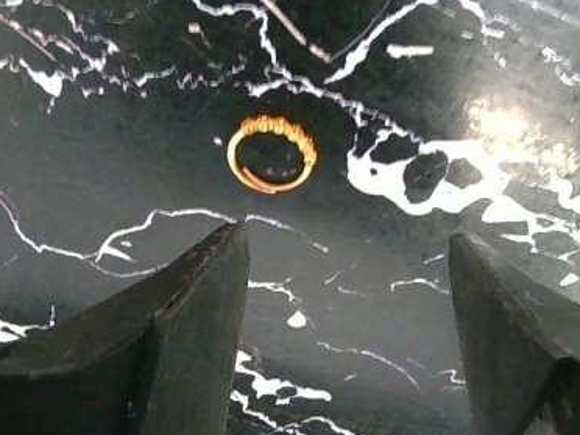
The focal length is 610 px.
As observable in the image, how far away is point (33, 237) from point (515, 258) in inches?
5.50

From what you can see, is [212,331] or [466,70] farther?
[466,70]

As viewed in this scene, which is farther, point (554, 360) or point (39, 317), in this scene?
point (39, 317)

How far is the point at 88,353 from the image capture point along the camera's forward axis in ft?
0.249

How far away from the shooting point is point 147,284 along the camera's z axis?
107 millimetres

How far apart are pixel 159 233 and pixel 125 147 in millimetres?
28

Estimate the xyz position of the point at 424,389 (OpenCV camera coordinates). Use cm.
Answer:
(4.6, 5.7, 20.6)

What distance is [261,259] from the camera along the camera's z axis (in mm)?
182

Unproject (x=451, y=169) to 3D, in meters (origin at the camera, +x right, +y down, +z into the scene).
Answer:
(0.044, -0.013, 0.160)

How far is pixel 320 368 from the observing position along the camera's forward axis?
0.668 feet

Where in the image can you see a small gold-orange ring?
[272,153]

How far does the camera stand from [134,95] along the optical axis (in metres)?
0.157

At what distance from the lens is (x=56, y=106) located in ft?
0.528

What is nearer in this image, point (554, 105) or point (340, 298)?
point (554, 105)

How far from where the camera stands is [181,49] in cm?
14.9

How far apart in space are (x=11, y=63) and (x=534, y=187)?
139 mm

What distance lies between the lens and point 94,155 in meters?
0.168

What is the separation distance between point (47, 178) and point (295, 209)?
6.8 centimetres
